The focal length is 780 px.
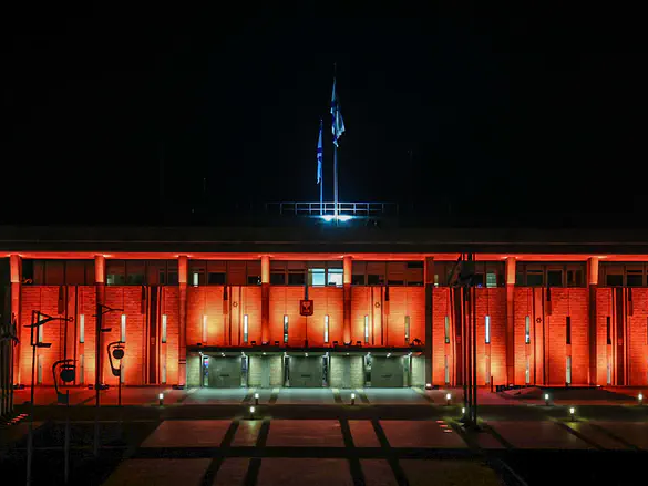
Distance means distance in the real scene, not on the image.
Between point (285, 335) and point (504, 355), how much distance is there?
14.1 metres

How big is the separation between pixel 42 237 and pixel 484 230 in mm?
26196

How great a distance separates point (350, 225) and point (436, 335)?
29.6ft

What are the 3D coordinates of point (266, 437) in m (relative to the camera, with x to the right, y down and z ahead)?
(-2.34, 7.95, 31.82)

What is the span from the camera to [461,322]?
49460 mm

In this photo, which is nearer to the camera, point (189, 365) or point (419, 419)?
point (419, 419)

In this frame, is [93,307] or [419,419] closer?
[419,419]

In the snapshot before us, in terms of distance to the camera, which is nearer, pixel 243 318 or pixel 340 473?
pixel 340 473

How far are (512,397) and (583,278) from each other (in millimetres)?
11716

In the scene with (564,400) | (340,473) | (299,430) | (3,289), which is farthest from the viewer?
(3,289)

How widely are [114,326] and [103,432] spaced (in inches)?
713

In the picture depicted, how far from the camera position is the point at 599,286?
167 feet

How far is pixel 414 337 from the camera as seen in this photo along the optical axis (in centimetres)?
5027

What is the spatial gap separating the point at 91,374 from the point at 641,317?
3532cm

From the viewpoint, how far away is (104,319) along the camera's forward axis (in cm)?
4998

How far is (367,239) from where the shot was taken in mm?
47082

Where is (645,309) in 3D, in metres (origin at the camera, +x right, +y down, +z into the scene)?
(20.77, 4.30, 50.00)

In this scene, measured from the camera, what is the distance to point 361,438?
1246 inches

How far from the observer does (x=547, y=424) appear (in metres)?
35.3

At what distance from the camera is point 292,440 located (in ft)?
103

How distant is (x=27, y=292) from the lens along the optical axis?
49.8m

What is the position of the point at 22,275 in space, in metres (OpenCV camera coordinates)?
(-19.20, 2.05, 50.08)

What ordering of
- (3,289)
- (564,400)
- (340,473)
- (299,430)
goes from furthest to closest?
(3,289) > (564,400) > (299,430) > (340,473)
